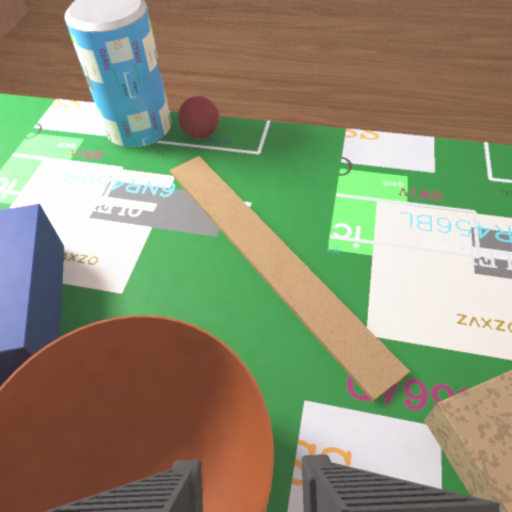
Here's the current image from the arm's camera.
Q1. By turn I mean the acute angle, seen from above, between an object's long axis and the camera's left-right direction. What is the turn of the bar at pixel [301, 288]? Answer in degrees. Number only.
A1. 55

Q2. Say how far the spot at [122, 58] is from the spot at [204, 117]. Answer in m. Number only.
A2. 0.087

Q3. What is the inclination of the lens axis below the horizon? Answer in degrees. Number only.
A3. 53

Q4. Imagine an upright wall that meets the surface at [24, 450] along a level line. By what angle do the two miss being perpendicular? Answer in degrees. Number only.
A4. 55

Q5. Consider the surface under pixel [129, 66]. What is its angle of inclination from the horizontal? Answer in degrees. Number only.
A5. 90

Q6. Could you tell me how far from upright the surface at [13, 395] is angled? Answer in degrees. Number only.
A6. 5

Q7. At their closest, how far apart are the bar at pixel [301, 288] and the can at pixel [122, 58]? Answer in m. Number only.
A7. 0.044

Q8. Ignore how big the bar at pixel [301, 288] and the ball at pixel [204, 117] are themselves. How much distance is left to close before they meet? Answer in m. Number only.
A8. 0.021

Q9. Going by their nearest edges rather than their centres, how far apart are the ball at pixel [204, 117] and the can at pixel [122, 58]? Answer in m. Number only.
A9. 0.012

